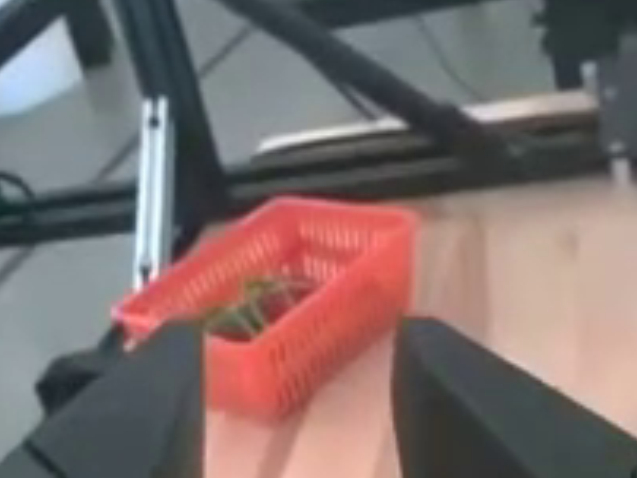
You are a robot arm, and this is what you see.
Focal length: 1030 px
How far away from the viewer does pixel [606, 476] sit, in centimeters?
About 7.4 cm.
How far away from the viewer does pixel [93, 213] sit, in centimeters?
About 83.7 cm.
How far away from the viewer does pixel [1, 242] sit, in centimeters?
About 86.3 cm.
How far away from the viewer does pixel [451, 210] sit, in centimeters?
About 72.7 cm.
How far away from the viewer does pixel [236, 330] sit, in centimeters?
About 60.6 cm.
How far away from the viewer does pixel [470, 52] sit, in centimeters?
About 121.5 cm.
